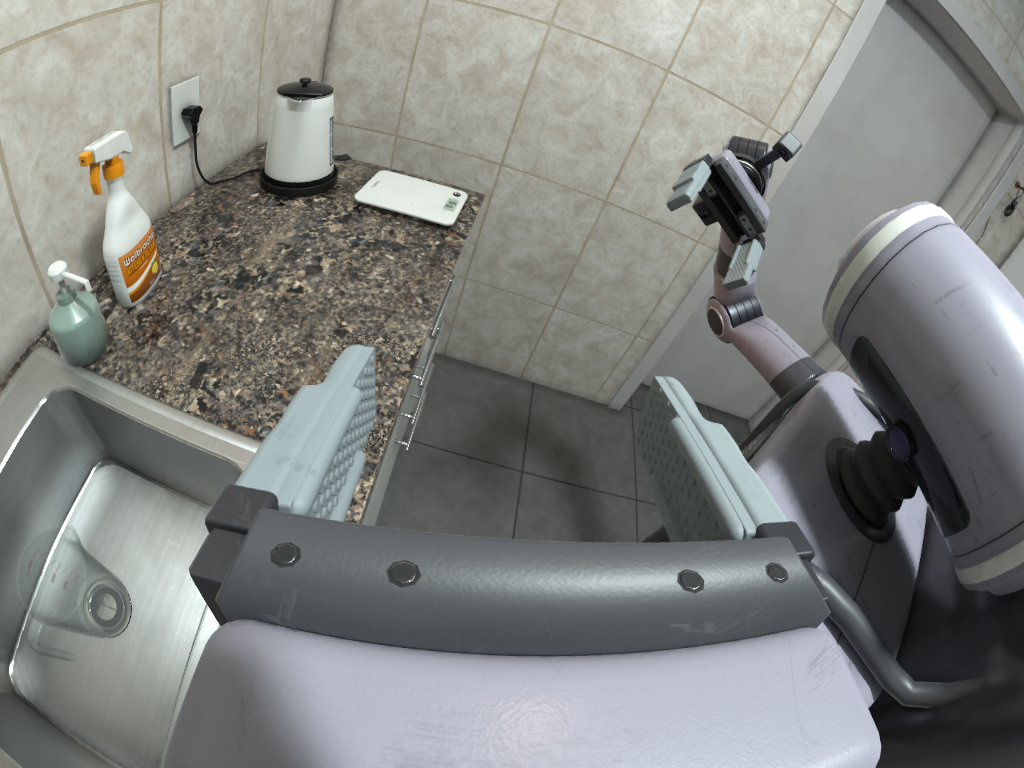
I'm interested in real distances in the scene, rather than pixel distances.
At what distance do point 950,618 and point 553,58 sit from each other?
1.344 meters

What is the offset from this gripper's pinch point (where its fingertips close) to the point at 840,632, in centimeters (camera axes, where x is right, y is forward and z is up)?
(19.8, 3.5, -14.5)

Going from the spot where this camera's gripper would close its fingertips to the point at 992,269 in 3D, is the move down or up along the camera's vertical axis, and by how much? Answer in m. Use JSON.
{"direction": "up", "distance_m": 0.070}

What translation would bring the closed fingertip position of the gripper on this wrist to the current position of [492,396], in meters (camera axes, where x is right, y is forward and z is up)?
(-0.080, 1.673, -0.047)

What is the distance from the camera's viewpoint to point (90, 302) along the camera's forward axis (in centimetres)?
40.9

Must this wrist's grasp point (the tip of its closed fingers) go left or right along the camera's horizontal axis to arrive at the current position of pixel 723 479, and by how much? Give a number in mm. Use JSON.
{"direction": "right", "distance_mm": 53}

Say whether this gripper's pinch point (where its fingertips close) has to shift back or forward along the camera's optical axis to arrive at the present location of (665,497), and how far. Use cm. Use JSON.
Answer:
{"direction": "back", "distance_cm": 2.5}

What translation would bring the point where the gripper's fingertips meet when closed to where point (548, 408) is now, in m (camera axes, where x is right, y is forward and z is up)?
(0.153, 1.723, -0.099)

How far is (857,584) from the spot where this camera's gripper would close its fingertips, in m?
0.272

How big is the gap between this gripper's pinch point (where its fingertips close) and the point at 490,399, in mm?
1663

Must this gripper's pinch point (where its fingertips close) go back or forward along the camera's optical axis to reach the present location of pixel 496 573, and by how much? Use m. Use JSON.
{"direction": "back", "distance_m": 0.094}

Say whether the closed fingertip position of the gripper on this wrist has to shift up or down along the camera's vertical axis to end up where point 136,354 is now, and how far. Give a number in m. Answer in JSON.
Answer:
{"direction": "up", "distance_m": 0.046}

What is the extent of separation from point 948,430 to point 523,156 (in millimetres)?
1297

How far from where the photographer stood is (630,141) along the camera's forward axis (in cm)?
114.1

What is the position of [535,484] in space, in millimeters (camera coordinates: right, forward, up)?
(87, 1620, -371)

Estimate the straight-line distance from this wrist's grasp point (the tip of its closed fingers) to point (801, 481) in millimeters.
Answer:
235

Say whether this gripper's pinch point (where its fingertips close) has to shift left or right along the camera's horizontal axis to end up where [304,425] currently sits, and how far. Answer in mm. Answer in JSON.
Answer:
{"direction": "left", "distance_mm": 50}

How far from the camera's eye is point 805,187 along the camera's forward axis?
1.292m

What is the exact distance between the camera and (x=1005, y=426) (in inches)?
4.73

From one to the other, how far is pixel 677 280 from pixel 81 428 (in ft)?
5.422
